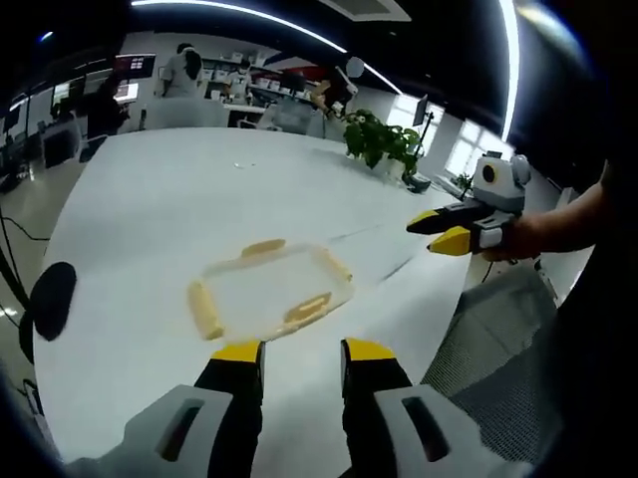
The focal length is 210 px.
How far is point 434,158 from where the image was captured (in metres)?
4.584

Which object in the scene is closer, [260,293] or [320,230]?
[260,293]

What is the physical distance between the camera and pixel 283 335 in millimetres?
195

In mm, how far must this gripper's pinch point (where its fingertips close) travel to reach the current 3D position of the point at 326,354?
92

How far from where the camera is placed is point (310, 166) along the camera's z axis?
0.682 meters

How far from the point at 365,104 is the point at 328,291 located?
6550 mm

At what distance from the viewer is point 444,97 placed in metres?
3.548

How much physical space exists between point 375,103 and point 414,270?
6.303m

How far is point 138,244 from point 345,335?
0.945ft

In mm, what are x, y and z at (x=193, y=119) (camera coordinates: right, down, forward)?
(-609, -628, 820)

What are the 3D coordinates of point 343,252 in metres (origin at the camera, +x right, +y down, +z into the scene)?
(0.049, 0.018, 0.340)

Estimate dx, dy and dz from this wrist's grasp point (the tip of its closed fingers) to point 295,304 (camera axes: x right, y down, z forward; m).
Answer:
(-0.017, 0.020, 0.107)

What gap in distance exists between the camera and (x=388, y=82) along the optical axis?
4.220m

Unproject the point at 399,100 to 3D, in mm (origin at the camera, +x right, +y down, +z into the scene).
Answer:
(2373, -3892, 4490)

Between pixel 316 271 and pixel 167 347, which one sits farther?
pixel 316 271

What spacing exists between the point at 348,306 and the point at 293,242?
12.9 cm

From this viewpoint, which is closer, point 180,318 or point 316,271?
point 180,318

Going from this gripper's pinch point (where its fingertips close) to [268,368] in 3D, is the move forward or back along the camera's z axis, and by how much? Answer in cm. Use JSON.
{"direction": "forward", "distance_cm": 3.7}

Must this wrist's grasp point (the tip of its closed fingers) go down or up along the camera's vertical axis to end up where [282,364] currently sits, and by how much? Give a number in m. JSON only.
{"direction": "down", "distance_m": 0.062}

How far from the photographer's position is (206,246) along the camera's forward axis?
10.12 inches

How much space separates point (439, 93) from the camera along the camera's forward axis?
139.42 inches

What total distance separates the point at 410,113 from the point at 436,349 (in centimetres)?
601.4

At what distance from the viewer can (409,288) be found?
0.318 meters

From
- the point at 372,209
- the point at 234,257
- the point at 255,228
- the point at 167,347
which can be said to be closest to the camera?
the point at 167,347

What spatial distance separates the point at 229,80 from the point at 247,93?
57.4 centimetres

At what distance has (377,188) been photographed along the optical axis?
2.380ft

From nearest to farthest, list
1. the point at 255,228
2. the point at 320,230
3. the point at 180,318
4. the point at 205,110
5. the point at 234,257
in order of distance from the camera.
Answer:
the point at 180,318 → the point at 234,257 → the point at 255,228 → the point at 320,230 → the point at 205,110
